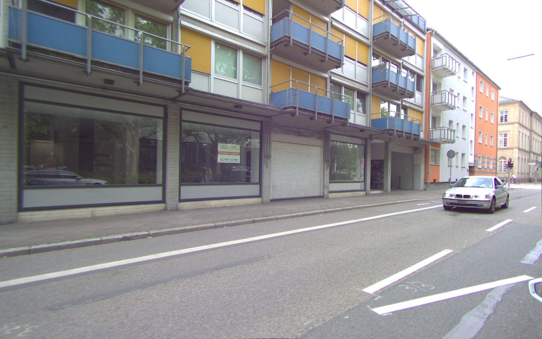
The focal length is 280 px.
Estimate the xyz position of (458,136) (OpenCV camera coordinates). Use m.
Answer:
(18.39, -3.33, 27.59)

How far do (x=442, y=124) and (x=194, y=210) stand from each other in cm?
2393

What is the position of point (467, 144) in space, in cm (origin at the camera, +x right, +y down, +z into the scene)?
(2126, -288, 3037)

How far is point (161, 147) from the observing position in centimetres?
912

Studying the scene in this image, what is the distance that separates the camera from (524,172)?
55.9m

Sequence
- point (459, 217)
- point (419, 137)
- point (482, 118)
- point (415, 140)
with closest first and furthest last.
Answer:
point (459, 217) < point (419, 137) < point (415, 140) < point (482, 118)

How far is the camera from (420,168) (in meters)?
22.2

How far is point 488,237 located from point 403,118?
12103 millimetres

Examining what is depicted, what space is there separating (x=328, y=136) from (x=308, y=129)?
1.57 m

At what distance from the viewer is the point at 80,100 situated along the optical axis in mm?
7665

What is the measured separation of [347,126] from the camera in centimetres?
1483

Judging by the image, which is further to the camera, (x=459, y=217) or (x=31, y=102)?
(x=459, y=217)

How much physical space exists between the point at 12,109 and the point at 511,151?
63.3 m

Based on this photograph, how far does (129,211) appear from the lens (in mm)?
8490

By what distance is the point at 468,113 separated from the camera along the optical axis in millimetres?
30702

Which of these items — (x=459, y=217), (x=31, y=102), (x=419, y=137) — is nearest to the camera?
(x=31, y=102)

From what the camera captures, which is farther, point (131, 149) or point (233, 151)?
point (131, 149)

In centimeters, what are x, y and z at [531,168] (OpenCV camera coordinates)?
(5581, -63, 5992)

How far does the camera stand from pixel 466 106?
99.2 ft

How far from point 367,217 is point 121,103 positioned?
27.6ft

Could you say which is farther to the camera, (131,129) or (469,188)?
(131,129)

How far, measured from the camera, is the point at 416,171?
2223 cm

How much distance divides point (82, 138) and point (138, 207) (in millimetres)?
12294
